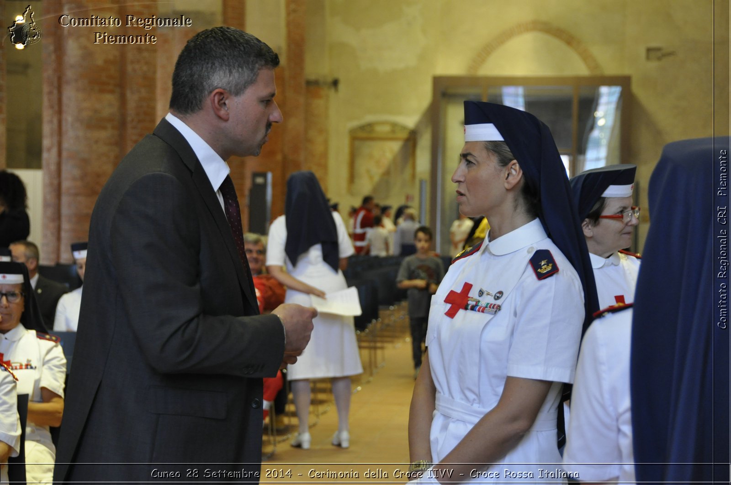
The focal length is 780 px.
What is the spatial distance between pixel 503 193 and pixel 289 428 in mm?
5354

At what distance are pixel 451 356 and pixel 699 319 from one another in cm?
95

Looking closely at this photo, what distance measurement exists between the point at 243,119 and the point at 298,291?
14.2 ft

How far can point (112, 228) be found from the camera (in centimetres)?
191

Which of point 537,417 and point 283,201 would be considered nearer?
point 537,417

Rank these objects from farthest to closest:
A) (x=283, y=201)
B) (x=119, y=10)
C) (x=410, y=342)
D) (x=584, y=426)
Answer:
1. (x=283, y=201)
2. (x=410, y=342)
3. (x=119, y=10)
4. (x=584, y=426)

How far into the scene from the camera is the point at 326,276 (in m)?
6.52

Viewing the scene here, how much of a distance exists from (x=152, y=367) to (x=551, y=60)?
22.9 metres

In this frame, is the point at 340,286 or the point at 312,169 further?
the point at 312,169

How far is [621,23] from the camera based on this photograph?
74.7ft

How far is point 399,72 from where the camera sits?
25.0 meters

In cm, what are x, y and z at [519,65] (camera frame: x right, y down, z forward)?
(465, -536, 2347)

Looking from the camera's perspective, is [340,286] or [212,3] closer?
[340,286]

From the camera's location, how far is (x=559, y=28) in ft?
76.1

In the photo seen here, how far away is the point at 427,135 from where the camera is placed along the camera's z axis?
2492 centimetres

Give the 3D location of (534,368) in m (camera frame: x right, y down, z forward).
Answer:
(0.45, 0.34, 2.08)

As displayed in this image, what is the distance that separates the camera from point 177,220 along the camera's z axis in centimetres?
190

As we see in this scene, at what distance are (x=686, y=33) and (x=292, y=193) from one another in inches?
736

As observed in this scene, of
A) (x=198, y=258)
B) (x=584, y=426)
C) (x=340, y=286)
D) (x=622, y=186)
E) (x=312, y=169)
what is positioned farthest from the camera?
(x=312, y=169)

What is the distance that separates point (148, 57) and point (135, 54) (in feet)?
1.34

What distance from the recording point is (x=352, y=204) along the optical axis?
83.7 ft

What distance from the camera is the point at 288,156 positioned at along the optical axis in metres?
20.4

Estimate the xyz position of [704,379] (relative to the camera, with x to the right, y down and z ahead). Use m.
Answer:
(0.62, 0.25, 1.41)
